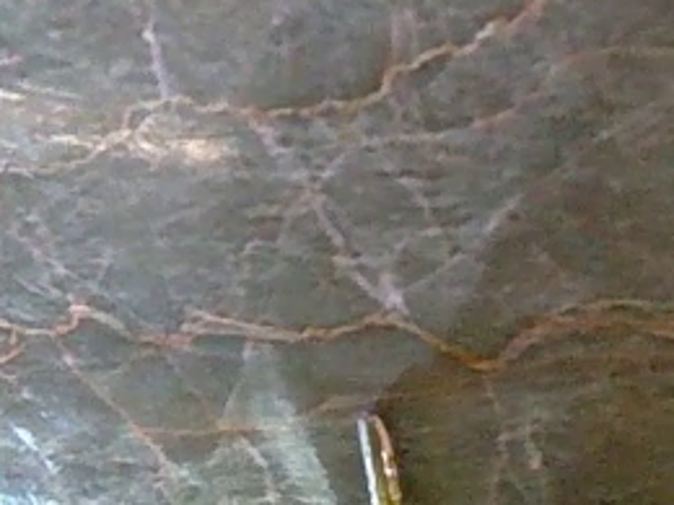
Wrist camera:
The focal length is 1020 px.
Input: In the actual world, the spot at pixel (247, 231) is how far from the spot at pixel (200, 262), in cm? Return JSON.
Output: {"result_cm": 0.5}
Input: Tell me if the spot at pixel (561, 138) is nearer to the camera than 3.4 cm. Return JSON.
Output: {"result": false}
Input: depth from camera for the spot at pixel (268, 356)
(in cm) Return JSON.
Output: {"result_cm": 8.4}
